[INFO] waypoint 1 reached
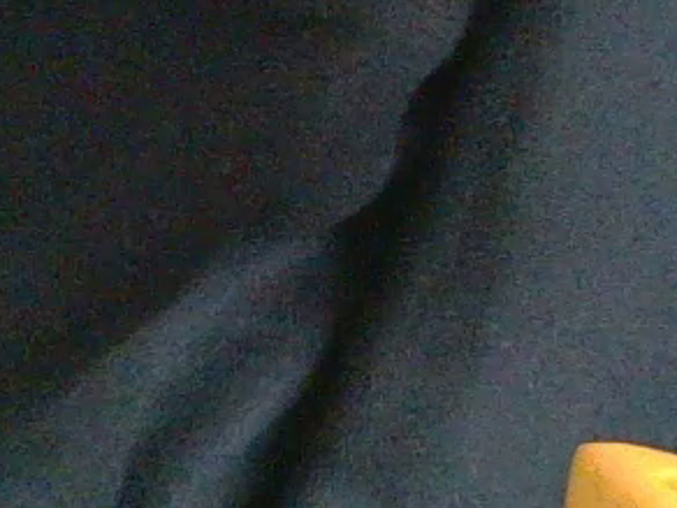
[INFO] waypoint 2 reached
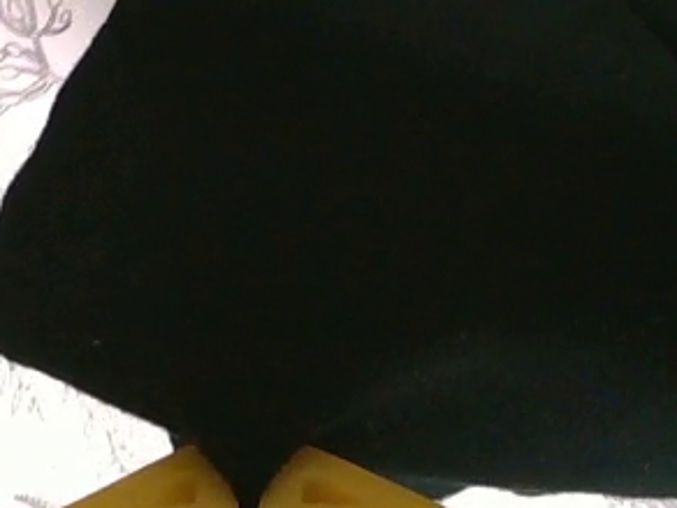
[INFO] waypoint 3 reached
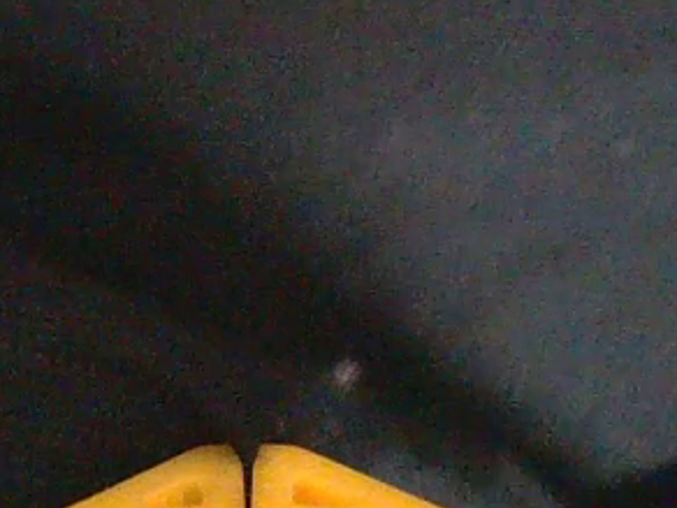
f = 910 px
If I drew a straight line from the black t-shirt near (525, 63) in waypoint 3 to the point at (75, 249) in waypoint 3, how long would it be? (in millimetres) My estimate is 76 mm.
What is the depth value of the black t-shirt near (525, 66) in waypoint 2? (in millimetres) The camera is 233 mm from the black t-shirt near (525, 66) in waypoint 2.
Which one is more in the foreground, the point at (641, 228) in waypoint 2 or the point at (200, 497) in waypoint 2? The point at (200, 497) in waypoint 2, by the look of it.
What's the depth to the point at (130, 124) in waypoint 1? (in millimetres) Somewhere near 144 mm.
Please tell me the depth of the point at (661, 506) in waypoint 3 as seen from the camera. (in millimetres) 174 mm, roughly.
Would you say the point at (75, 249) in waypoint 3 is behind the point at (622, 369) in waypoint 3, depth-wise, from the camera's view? no
